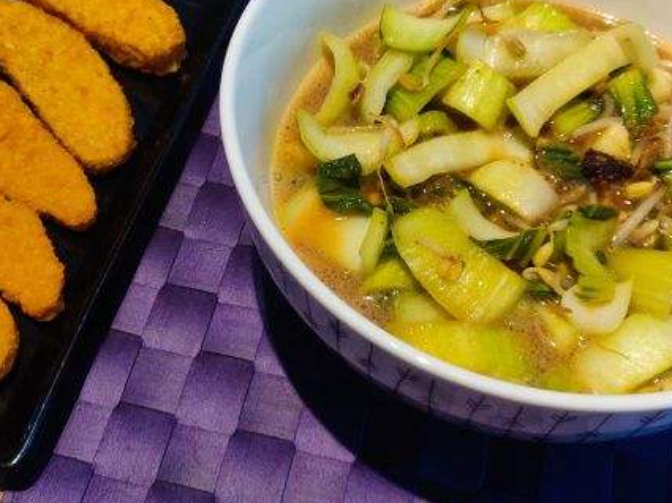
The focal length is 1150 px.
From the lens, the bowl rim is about 11.0 inches away.
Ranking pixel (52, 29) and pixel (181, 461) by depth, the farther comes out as pixel (52, 29).
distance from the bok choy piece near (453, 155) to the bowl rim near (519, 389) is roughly 4.0 inches
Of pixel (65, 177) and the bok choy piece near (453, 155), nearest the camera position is the bok choy piece near (453, 155).
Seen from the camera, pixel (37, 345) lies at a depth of 15.4 inches.
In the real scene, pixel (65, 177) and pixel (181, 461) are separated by 5.0 inches, point to point.
